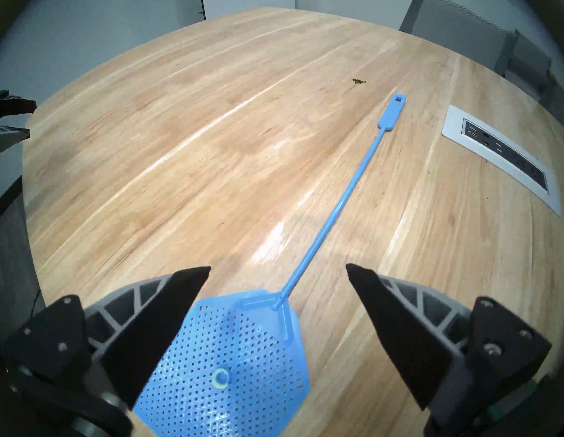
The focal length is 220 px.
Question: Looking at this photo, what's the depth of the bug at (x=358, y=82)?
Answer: Measured from the camera, the bug at (x=358, y=82) is 14.4 in away.

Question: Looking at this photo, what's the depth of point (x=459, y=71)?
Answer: Measured from the camera, point (x=459, y=71) is 18.1 in away.

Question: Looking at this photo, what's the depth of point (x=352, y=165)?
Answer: Measured from the camera, point (x=352, y=165) is 10.0 in away.

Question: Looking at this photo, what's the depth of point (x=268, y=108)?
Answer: Measured from the camera, point (x=268, y=108) is 12.3 in away.

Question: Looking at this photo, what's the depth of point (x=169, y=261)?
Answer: Measured from the camera, point (x=169, y=261) is 7.4 in away.

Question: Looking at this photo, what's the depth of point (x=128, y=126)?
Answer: Measured from the camera, point (x=128, y=126) is 11.6 in away.

